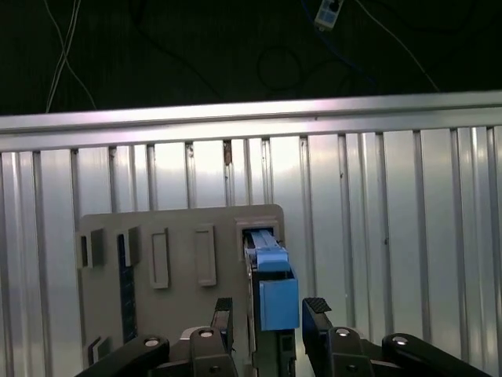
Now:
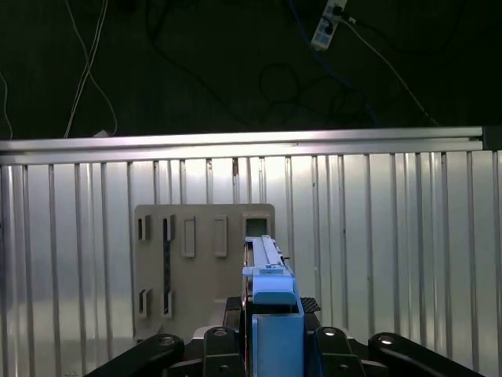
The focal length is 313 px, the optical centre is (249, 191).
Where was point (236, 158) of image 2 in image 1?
[229, 140]
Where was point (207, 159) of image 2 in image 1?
[186, 143]
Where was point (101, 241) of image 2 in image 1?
[36, 266]
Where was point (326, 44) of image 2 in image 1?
[332, 22]
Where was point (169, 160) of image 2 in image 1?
[131, 145]
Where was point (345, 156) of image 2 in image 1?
[386, 134]
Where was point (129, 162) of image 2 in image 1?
[73, 149]
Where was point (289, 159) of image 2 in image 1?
[306, 141]
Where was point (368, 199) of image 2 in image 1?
[420, 196]
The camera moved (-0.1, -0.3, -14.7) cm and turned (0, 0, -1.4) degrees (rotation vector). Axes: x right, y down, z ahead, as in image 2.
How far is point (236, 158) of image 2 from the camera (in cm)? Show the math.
Same point in image 1: (229, 140)
Lens distortion: small
Corrected for the turn = (229, 140) rotated by (0, 0, 1.4) degrees = (230, 140)
Shift in y = 140 - 158 = -18 px
Pixels from centre = 140 - 191 = -51 px
Depth = (focal length * move down - pixels from centre * move ahead) / shift = (313 * (-0.3) - (-51) * (-14.7)) / (-18) = (-93.9 - 749.7) / (-18) = -843.6 / (-18) = 46.9 cm
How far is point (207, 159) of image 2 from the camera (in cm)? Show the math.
Same point in image 1: (186, 143)
Lens distortion: small
Corrected for the turn = (186, 143) rotated by (0, 0, 1.4) degrees = (187, 141)
Shift in x = 187 - 207 = -20 px
Pixels from centre = 187 - 249 = -62 px
Depth = (focal length * move right - pixels from centre * move ahead) / shift = (313 * (-0.1) - (-62) * (-14.7)) / (-20) = (-31.3 - 911.4) / (-20) = -942.7 / (-20) = 47.1 cm
